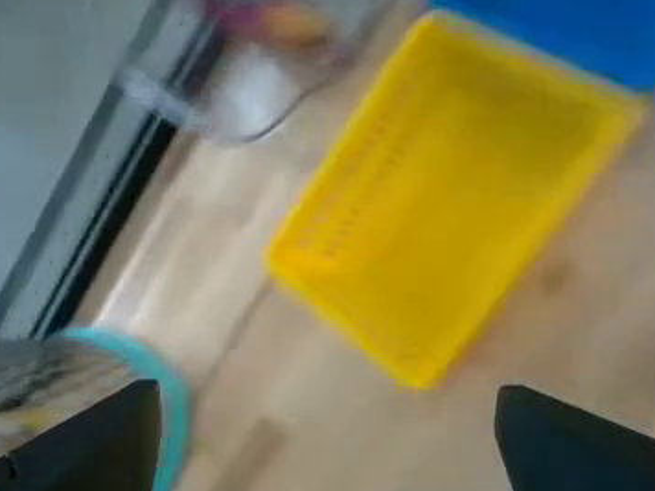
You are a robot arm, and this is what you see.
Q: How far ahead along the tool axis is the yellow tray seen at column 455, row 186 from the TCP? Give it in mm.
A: Projected onto the approach axis, the distance from the fingertips to the yellow tray seen at column 455, row 186 comes to 236 mm.
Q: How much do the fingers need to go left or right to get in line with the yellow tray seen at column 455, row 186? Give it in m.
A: The arm's lateral step to align the jaws with the yellow tray seen at column 455, row 186 is 0.089 m to the right.
